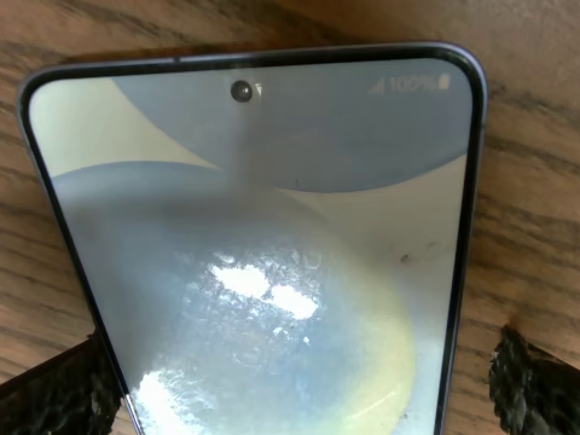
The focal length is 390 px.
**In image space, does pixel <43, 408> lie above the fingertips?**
no

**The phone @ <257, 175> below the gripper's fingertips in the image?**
no

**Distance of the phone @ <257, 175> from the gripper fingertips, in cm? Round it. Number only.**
5

